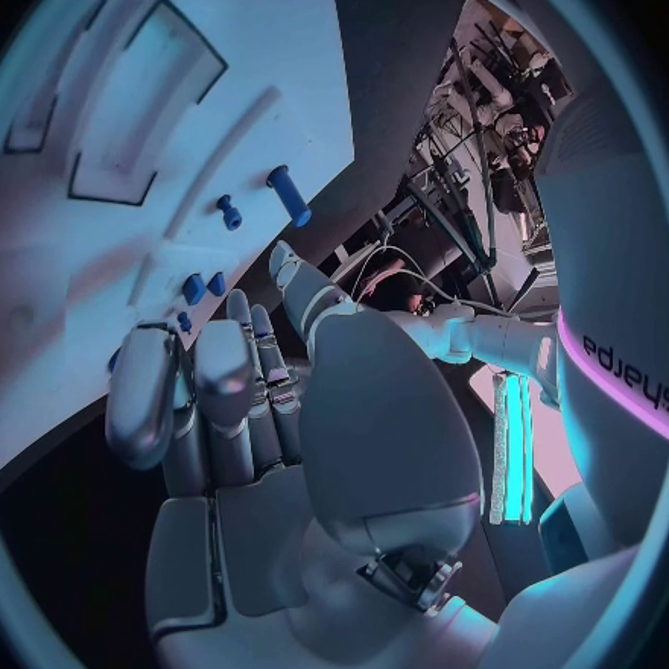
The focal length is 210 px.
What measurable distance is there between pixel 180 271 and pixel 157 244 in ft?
0.139

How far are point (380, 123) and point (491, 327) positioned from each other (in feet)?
1.257

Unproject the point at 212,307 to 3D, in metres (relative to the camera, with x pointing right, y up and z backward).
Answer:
(-0.193, 0.035, -0.287)

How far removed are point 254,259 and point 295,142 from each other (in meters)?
0.160

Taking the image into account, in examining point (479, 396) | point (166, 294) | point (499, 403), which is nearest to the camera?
point (166, 294)

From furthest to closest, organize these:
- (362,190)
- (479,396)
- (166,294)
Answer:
(479,396)
(362,190)
(166,294)

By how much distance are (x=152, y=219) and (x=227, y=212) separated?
0.053 meters

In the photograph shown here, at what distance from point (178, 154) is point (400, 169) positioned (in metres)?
0.445

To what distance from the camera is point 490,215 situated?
0.517 meters

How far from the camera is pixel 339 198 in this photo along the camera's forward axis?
31.9cm

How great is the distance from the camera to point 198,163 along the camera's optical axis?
0.091 meters

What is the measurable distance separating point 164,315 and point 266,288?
0.273 m

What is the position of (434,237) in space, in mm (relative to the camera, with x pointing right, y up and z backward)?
(754, 582, -1383)

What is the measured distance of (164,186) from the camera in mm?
83

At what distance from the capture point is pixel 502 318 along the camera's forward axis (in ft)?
1.194

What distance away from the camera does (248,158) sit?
114mm

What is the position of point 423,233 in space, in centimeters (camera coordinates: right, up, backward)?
(68.6, 61.9, -142.1)

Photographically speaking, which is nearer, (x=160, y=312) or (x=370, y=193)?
(x=160, y=312)

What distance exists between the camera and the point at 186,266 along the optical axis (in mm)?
153

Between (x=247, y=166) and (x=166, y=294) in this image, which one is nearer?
(x=247, y=166)

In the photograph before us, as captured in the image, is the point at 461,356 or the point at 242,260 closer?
the point at 242,260

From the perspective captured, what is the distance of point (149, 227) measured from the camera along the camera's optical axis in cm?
9.3

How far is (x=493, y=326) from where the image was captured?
37.0 cm
